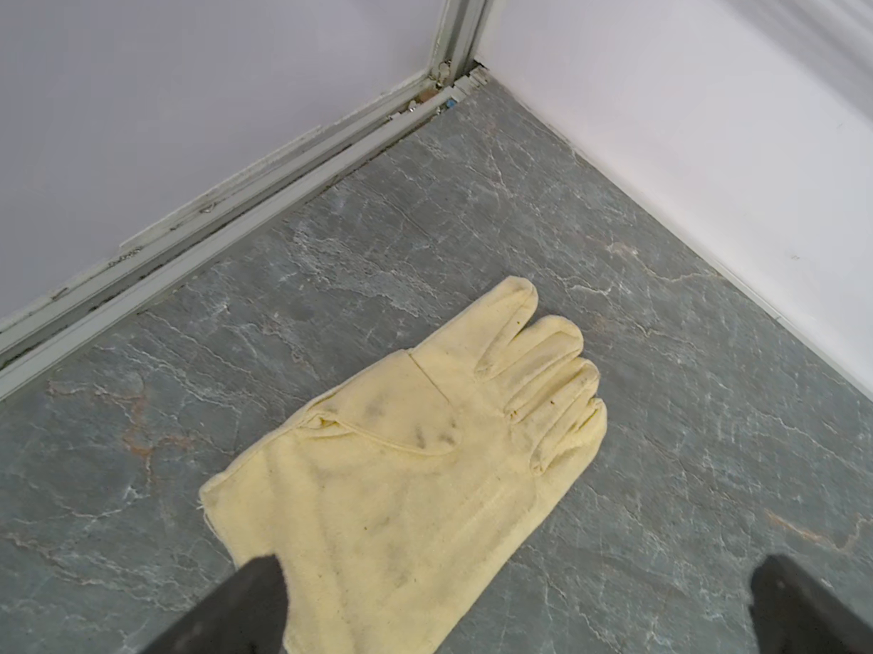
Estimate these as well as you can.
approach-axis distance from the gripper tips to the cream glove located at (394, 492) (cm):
14
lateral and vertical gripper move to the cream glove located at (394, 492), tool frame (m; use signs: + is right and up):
-0.06, -0.12
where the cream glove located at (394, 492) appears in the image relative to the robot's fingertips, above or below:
above
